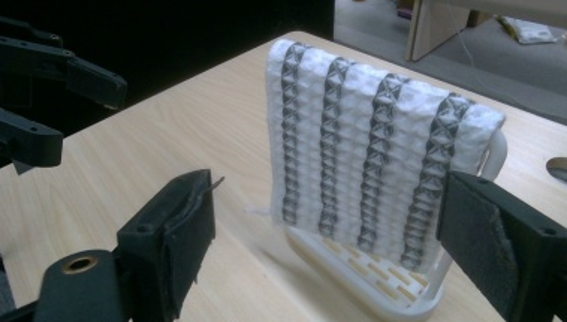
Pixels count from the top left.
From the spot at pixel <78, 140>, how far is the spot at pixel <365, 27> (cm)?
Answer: Approx. 198 cm
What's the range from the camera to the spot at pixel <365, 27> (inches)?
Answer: Approx. 82 in
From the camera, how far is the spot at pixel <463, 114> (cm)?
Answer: Approx. 15 cm
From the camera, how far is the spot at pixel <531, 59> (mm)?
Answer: Approx. 1646 mm
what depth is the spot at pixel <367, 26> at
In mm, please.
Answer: Approx. 2111 mm
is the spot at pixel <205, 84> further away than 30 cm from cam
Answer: Yes
